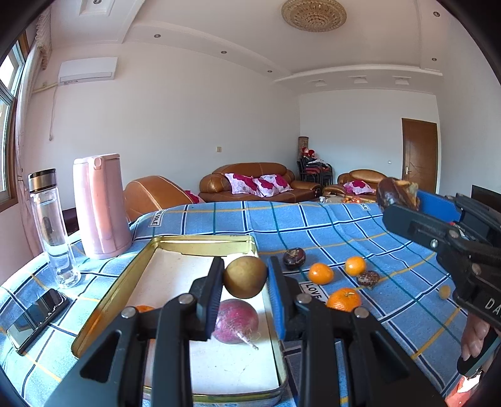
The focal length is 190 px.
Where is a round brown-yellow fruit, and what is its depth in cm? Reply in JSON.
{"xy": [246, 277], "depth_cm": 10.3}
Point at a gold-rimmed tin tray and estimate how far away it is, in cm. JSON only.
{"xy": [200, 243], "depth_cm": 35.9}
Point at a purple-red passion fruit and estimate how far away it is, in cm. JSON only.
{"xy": [236, 321], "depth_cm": 16.1}
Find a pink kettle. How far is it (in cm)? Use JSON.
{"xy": [100, 207], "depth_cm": 27.9}
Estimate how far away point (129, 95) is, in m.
1.760
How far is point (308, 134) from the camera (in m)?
4.289
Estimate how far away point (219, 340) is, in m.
0.162
